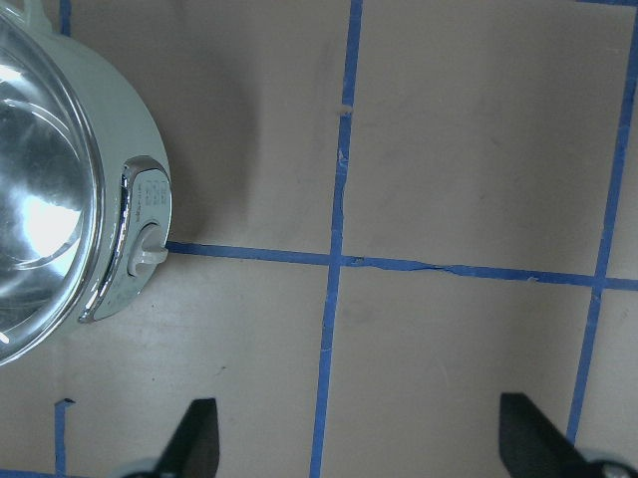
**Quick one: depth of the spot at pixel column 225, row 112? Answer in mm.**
395

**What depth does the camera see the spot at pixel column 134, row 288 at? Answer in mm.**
337

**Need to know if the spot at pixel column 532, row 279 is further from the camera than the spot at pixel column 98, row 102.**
Yes

